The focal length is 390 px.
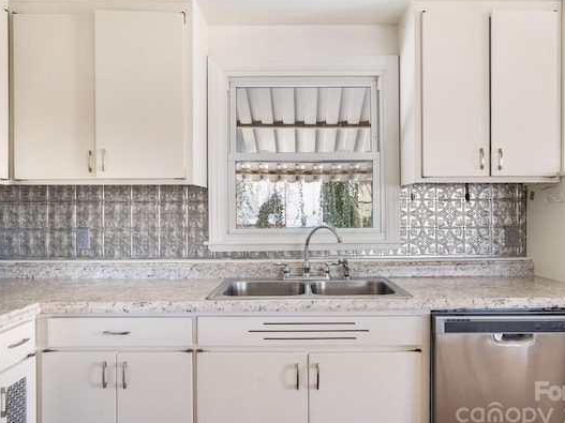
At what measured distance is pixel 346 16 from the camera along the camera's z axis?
7.24 feet

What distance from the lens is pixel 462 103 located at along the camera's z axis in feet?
6.41

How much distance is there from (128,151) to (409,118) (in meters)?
1.49

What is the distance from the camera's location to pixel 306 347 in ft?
5.56

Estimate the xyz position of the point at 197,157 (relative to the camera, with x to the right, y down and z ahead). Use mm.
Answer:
(-447, -284, 2100)

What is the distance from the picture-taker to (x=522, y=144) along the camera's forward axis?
1948 millimetres

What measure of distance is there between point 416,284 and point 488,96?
1.04 m

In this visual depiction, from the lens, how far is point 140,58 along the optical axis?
2.00m

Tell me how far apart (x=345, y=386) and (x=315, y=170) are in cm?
123

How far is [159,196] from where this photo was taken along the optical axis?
236 centimetres

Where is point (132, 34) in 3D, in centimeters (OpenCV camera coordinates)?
(-75, -89, 200)

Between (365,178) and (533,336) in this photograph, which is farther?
(365,178)

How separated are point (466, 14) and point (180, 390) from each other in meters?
2.28

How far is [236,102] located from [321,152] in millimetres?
599

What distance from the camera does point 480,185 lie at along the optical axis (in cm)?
230

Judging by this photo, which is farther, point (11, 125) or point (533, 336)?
point (11, 125)

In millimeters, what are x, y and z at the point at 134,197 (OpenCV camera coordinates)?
(-877, -82, 2366)

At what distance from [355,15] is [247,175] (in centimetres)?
110

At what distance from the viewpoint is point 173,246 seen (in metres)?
2.35

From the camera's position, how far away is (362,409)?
65.6 inches
